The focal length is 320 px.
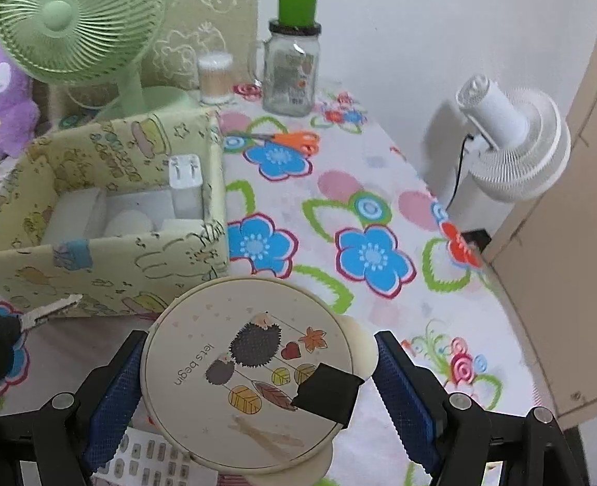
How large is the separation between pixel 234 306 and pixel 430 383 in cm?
7.2

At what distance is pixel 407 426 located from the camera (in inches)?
3.17

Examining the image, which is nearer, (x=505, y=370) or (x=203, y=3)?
(x=505, y=370)

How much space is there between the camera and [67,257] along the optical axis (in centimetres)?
15.7

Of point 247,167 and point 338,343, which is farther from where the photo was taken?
point 247,167

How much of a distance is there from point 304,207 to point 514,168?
50.7cm

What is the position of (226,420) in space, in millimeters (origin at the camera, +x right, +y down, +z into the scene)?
(-21, 54, 85)

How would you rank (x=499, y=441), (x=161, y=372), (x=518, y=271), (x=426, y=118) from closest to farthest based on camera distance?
(x=499, y=441) → (x=161, y=372) → (x=426, y=118) → (x=518, y=271)

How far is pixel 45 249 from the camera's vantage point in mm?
151

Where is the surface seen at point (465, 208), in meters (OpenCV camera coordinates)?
(0.655, -0.136, 1.121)

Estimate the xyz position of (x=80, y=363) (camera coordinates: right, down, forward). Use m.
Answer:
(-0.173, 0.098, 0.201)

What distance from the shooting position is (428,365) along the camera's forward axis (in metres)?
0.24

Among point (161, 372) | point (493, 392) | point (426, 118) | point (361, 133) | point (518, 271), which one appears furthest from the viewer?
point (518, 271)

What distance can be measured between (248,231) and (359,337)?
214 mm

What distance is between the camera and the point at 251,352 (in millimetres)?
101

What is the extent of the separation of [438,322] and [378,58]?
53.1 cm

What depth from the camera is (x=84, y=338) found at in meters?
0.21

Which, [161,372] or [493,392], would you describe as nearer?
[161,372]

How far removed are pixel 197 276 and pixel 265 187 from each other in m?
0.17

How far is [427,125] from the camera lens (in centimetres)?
73.1

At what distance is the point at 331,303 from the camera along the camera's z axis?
0.27 meters

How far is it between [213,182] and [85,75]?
23.6cm

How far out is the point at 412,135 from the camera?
29.51 inches
